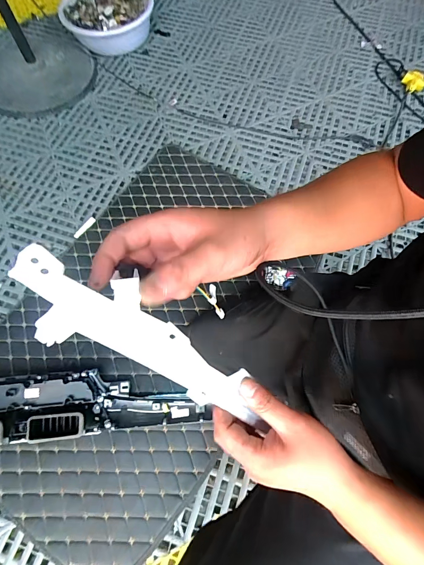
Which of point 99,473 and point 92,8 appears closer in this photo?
point 99,473

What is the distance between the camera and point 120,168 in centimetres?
106.0

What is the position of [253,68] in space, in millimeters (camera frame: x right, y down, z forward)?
(177, -889, 1180)

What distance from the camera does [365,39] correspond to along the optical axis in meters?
1.197

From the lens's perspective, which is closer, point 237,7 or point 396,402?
point 396,402

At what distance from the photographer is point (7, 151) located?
3.714ft

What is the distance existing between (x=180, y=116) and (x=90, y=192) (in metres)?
0.442

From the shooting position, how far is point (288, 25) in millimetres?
1286

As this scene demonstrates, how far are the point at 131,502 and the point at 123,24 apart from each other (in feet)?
5.251

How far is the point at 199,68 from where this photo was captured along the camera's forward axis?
3.978 feet

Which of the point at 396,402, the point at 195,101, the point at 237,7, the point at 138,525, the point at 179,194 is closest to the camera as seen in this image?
the point at 396,402

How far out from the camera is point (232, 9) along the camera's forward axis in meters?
1.339

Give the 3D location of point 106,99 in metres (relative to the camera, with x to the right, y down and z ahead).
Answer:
(-0.410, -0.731, 1.185)

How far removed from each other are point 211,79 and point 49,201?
0.791 meters

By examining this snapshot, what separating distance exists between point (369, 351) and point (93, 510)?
0.721 m

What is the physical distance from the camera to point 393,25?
1.232 m

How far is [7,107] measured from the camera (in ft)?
3.840

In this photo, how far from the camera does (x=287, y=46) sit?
122.3 cm

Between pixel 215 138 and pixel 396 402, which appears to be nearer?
pixel 396 402

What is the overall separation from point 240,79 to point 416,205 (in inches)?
44.06

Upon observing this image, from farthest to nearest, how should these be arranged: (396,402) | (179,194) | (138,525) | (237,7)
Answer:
(237,7) > (179,194) > (138,525) > (396,402)

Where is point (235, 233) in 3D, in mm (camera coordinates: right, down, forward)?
(21, -41, 244)

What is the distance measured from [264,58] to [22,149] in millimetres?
1024
